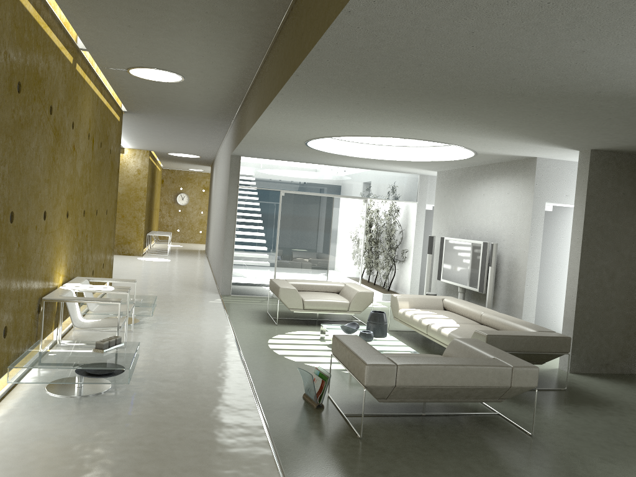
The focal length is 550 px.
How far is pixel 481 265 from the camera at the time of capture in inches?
329

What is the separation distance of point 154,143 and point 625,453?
44.4 ft

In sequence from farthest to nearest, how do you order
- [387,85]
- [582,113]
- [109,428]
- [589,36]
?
1. [582,113]
2. [387,85]
3. [109,428]
4. [589,36]

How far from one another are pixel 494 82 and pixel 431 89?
51cm

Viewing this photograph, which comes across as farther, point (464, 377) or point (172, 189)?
point (172, 189)

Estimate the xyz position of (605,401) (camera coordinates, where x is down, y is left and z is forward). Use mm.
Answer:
(1658, -2928, 5602)

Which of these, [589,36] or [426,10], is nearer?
[426,10]

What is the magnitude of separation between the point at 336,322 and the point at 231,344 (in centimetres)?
239

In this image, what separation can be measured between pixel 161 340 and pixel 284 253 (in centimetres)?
445

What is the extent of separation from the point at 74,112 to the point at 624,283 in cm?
683

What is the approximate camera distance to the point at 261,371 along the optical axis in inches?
224

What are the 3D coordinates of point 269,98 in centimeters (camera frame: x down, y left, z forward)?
(-139, 48, 545)

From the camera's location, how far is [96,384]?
487 centimetres

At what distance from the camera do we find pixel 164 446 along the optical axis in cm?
374

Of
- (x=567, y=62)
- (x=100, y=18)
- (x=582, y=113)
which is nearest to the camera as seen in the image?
(x=567, y=62)

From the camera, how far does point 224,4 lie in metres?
4.47

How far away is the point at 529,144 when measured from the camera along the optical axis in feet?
21.5

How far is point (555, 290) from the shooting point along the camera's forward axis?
795cm

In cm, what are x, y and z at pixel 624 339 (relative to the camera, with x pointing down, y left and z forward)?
(125, -379, 681)

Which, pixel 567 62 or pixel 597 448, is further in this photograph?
pixel 597 448

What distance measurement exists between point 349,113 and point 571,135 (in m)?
2.35

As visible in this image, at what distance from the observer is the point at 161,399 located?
4649 mm

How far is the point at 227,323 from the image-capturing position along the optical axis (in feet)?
26.3
